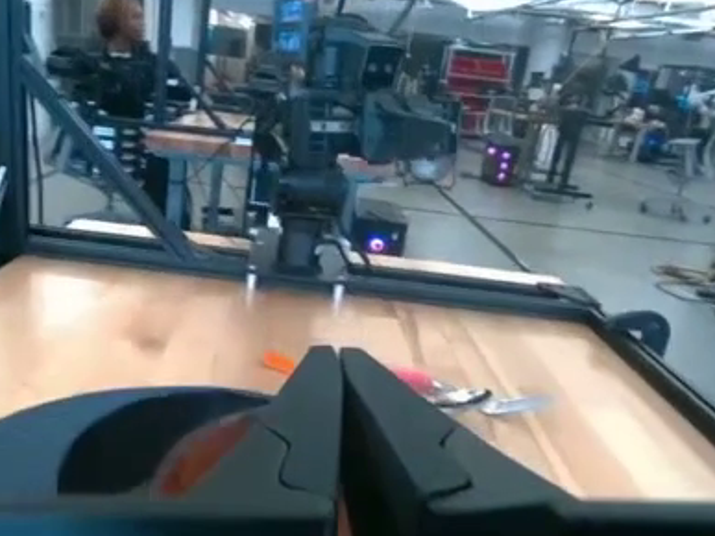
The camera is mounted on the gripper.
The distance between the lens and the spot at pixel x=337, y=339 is 615 mm.
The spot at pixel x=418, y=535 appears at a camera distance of 62 mm.
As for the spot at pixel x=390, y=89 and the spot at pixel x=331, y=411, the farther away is the spot at pixel x=390, y=89.
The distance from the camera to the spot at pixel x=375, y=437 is 76 mm.
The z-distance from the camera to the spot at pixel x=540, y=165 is 4681 mm.
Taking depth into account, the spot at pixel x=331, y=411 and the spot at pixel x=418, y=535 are 21 mm apart.
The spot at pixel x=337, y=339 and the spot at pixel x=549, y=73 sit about 4368 mm from each other.
